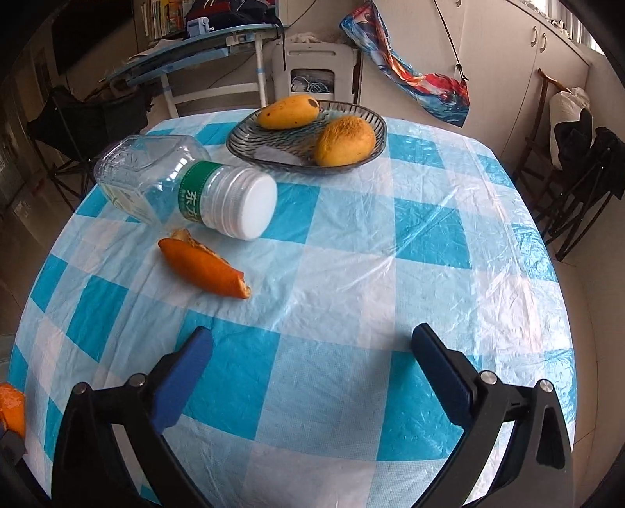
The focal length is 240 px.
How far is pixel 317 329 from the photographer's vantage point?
113 millimetres

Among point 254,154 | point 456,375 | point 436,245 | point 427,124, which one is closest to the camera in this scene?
point 456,375

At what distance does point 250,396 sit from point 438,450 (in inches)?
3.63

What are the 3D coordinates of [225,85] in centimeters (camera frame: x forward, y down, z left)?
(100.3, -97.8, 48.1)

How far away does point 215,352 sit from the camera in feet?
0.346

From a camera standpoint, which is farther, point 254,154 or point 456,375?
point 254,154

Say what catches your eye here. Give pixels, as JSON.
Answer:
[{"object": "glass dish", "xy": [375, 117]}, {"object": "empty clear plastic bottle", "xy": [184, 188]}]

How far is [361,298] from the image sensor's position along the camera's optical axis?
0.121 metres

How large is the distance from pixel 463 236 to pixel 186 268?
17.6cm

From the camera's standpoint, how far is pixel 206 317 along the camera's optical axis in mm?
116

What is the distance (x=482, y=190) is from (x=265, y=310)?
0.207 meters

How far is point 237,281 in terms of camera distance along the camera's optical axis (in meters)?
0.109

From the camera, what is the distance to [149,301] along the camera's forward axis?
0.391ft

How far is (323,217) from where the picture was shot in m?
0.154

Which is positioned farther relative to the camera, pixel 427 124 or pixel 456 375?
pixel 427 124

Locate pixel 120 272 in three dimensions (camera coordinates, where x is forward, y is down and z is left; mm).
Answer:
(130, 7, 136)

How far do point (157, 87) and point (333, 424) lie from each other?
4.967ft

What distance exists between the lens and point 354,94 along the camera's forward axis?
850 millimetres
